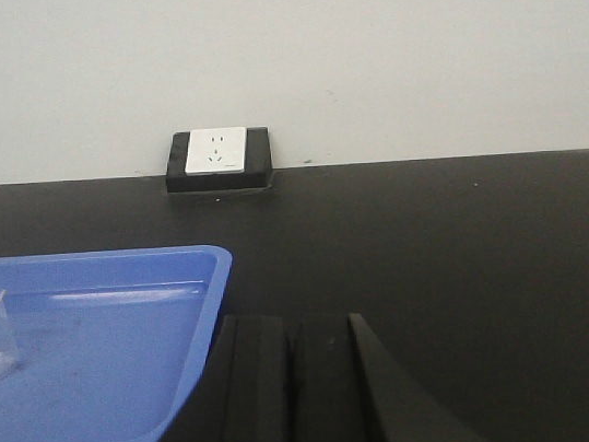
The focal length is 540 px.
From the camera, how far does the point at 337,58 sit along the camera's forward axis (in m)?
0.785

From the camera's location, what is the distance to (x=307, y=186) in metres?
0.757

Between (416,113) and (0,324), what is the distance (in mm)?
616

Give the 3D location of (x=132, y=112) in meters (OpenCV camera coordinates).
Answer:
(-0.248, -0.167, 0.827)

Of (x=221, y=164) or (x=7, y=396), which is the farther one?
(x=221, y=164)

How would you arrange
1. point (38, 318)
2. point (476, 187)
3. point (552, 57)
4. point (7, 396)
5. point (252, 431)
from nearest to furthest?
point (252, 431) → point (7, 396) → point (38, 318) → point (476, 187) → point (552, 57)

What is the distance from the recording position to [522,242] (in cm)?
55.1

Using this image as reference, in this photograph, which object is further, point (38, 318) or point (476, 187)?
point (476, 187)

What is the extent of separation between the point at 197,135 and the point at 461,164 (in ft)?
1.287

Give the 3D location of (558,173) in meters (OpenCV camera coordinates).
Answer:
(0.345, -0.062, 0.712)

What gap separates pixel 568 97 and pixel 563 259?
38.3 cm

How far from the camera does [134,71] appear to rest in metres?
0.804

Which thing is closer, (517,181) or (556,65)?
(517,181)

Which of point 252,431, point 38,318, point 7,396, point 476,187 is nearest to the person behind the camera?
point 252,431

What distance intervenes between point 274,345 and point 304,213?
56.8 centimetres

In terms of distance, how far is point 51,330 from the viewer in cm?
47.0

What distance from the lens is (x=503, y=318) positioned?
1.423 feet

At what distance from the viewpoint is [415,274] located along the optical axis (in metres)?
0.511

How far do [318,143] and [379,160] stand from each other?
0.323ft

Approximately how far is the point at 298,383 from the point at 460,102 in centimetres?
77.6

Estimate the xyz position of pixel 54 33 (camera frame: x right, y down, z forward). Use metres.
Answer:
(-0.350, -0.274, 0.788)

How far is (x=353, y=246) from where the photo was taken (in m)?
0.574

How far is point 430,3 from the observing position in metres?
0.752
